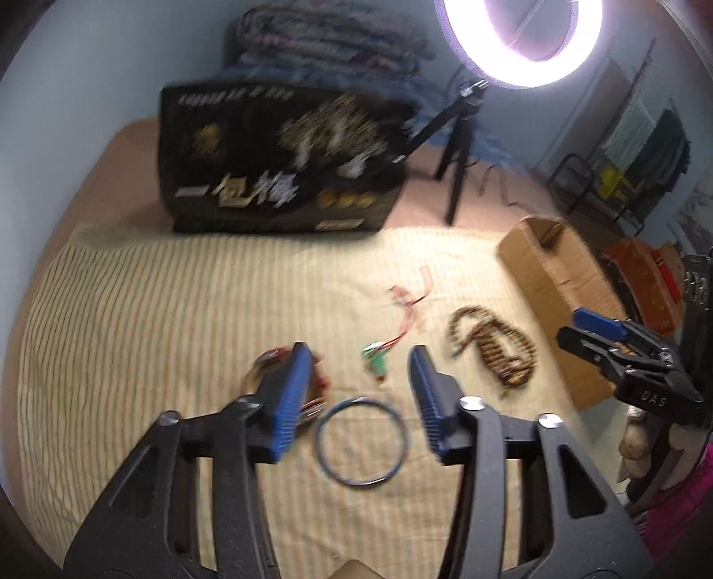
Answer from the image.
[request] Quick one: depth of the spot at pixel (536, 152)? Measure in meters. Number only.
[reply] 1.619
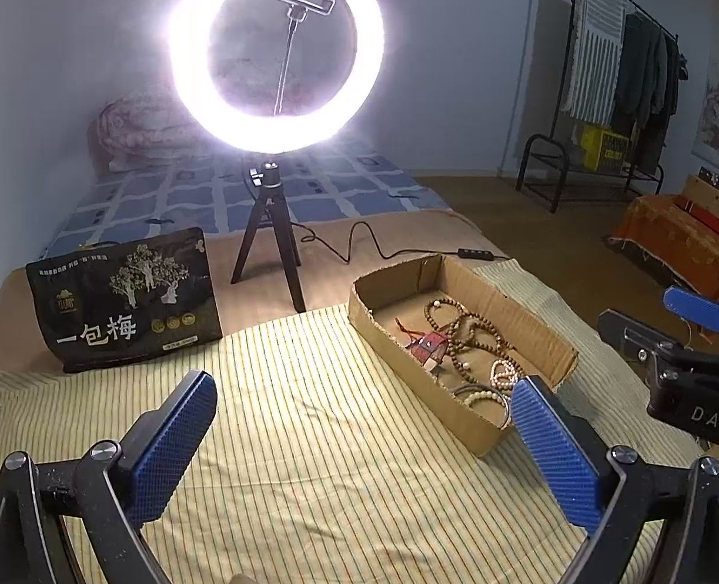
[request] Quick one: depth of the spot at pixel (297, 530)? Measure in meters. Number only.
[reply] 0.260
